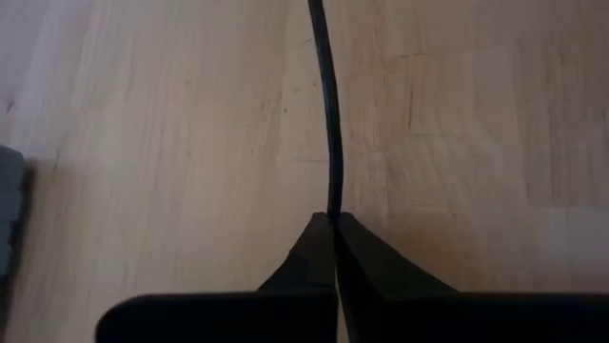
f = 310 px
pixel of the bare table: 171,143
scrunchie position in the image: Not in the image.
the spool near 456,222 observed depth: Not found.
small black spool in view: Nope.
